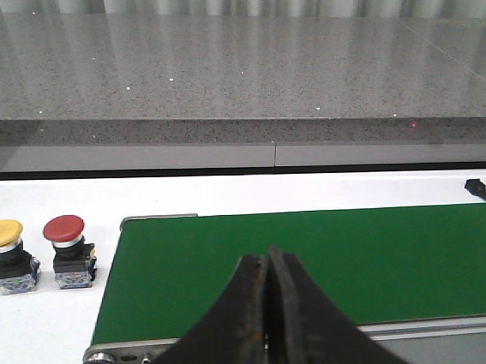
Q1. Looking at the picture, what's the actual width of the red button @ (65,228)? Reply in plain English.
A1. I'd put it at 37 millimeters.

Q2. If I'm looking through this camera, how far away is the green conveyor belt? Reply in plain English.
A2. Maybe 399 millimeters.

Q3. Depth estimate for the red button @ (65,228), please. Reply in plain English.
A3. Roughly 422 millimeters from the viewpoint.

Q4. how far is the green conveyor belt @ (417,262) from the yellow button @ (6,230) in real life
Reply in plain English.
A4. Around 399 millimeters, point to point.

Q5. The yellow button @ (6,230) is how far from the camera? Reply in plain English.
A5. It's 416 millimeters away.

